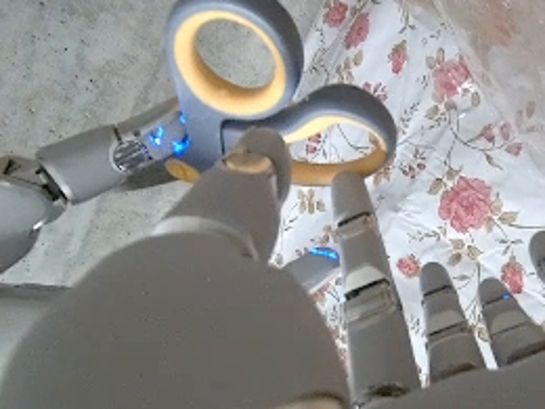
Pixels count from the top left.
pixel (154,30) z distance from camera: 94 centimetres
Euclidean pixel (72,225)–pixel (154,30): 39 centimetres
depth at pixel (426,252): 70 centimetres
